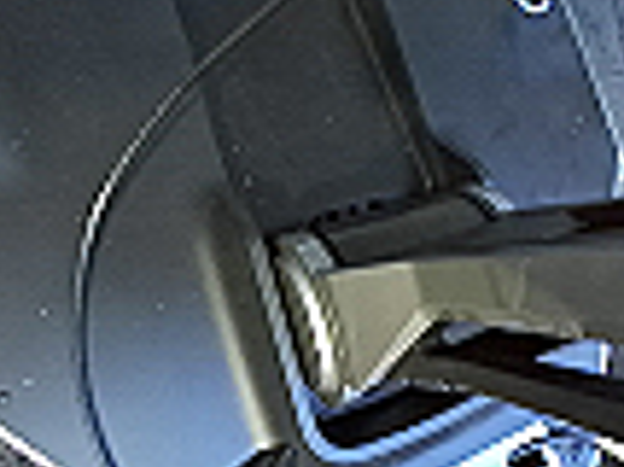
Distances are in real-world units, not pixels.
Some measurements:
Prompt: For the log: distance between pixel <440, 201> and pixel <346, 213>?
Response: 0.105 metres

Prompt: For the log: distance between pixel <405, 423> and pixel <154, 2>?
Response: 0.389 metres

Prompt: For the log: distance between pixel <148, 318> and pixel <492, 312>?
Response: 0.263 metres

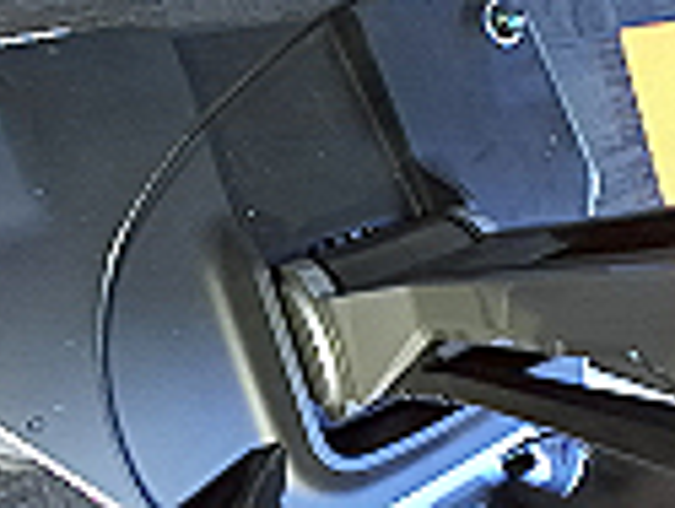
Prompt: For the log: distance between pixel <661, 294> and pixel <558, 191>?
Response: 0.449 metres

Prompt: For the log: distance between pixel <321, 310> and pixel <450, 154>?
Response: 0.264 metres

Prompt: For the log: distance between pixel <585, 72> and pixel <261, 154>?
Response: 0.863 metres

